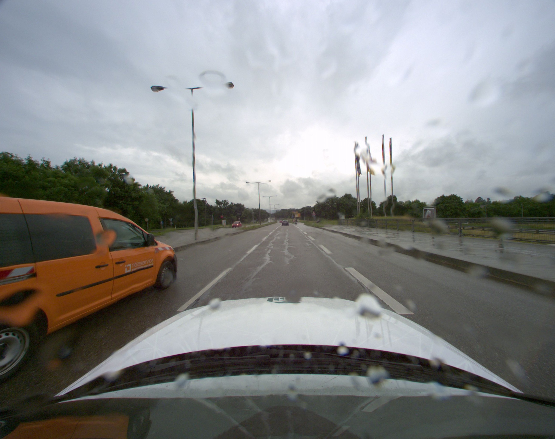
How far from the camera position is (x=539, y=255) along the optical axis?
6107 millimetres

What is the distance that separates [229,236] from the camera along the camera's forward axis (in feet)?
62.5

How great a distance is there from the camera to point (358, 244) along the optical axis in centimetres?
1187

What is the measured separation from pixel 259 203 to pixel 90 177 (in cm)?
2917

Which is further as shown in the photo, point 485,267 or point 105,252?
point 485,267

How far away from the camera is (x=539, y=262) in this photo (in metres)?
5.35

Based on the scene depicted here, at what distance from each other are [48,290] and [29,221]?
2.54 ft

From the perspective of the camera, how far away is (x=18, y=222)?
2.14m

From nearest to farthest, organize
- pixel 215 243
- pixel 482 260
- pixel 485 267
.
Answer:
1. pixel 485 267
2. pixel 482 260
3. pixel 215 243

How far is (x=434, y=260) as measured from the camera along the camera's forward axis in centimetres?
734

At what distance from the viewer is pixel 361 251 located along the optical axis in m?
9.45

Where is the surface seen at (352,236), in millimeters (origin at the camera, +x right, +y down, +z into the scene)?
(5705, 1447, 16669)

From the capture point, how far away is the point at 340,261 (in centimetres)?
728

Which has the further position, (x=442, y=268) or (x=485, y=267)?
(x=442, y=268)

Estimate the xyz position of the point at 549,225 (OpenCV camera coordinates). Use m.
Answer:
(10.00, 0.28, 7.74)

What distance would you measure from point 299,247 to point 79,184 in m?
24.2

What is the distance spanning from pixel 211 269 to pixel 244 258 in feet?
5.93

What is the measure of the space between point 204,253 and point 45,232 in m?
6.95

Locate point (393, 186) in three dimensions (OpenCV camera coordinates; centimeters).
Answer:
(2651, -734, 4928)

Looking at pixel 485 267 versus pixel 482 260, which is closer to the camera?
pixel 485 267

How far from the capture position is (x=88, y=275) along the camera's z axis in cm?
282

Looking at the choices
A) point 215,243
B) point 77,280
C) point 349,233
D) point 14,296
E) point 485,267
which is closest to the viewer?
point 14,296

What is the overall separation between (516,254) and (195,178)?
15.5 m
